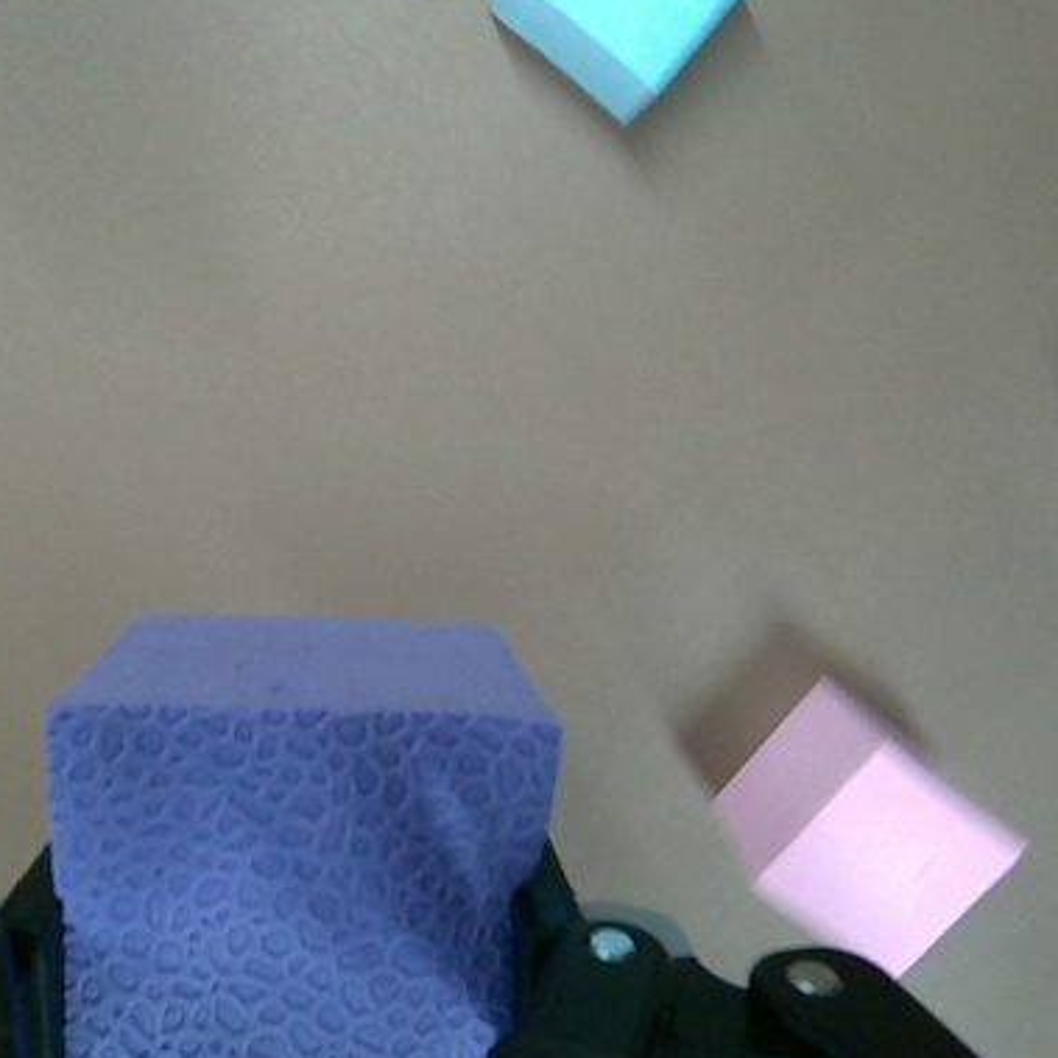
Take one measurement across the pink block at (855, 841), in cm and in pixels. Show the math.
True span ~ 6.6 cm
Edges: (793, 917), (921, 763)
Span in pixels = sqrt((921 - 793)**2 + (917 - 763)**2) = 200 px
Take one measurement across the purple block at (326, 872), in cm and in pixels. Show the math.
True span ~ 5.7 cm
Edges: (54, 872), (529, 872)
Span in pixels = 529 - 54 = 475 px
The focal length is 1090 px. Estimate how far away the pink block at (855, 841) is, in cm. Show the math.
Depth = focal length * true span / span in pixels = 1090 * 6.6 / 200 = 36.0 cm
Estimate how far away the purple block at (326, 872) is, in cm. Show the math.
Depth = focal length * true span / span in pixels = 1090 * 5.7 / 475 = 13.1 cm
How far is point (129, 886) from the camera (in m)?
0.13
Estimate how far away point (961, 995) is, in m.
0.42
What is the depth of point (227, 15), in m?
0.38
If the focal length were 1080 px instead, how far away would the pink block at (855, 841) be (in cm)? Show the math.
Depth = focal length * true span / span in pixels = 1080 * 6.6 / 200 = 35.6 cm
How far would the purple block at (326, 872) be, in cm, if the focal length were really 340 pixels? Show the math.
Depth = focal length * true span / span in pixels = 340 * 5.7 / 475 = 4.1 cm
